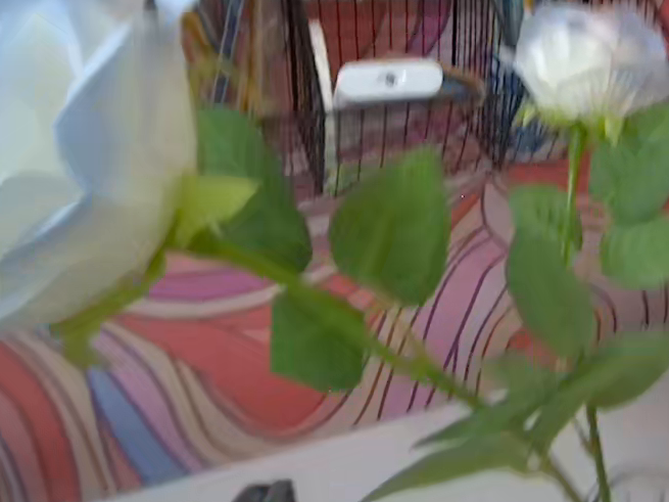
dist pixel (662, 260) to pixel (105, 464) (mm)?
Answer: 538 millimetres.
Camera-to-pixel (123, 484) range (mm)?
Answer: 707 millimetres.
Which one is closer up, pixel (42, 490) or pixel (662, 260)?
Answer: Pixel (662, 260).
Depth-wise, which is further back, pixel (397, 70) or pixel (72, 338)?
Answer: Pixel (397, 70).
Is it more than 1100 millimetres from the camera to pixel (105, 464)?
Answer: No.
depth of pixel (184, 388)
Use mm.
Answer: 672 millimetres.
